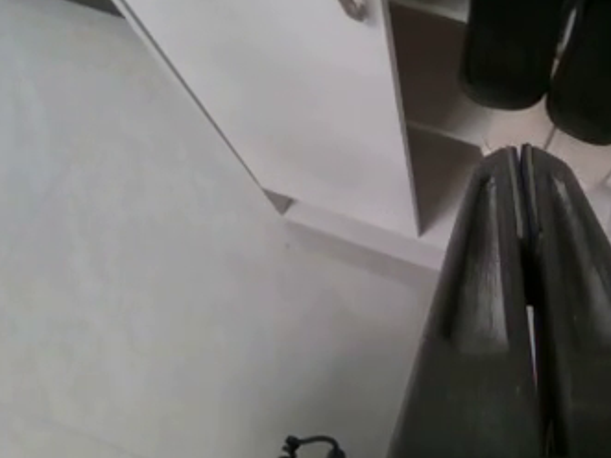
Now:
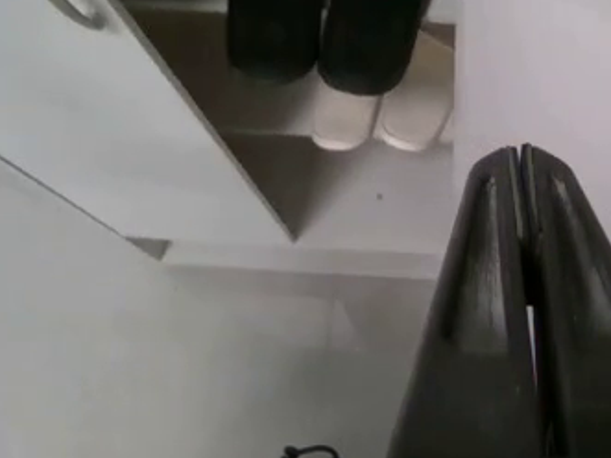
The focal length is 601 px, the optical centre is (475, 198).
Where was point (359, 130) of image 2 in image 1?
hidden
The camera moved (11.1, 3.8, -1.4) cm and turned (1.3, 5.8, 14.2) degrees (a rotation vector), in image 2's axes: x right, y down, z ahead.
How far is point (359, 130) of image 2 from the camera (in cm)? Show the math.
Match in image 1: hidden, so can't triangulate
Depth by eye ≈ 68.0 cm
